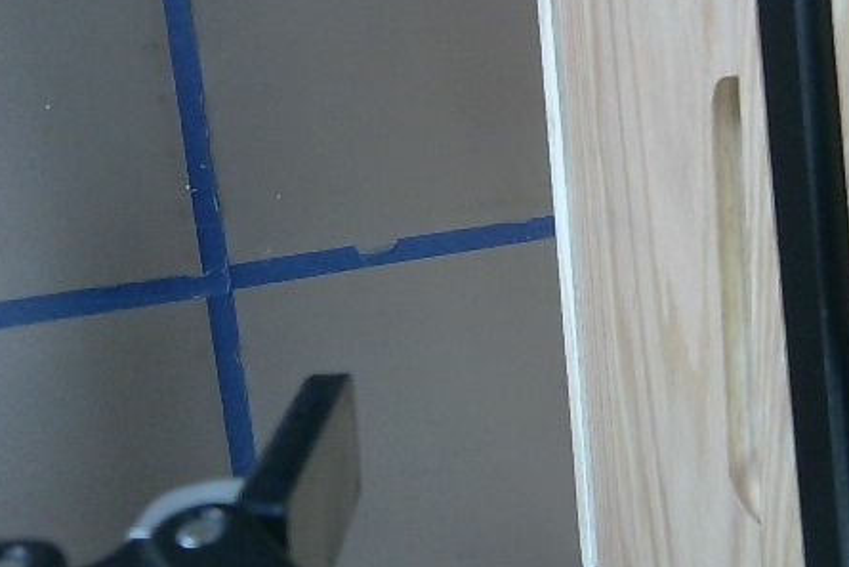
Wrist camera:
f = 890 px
need to line up on the handle bar @ (819,226), how much each way
=> right 3.1cm, then up 3.4cm
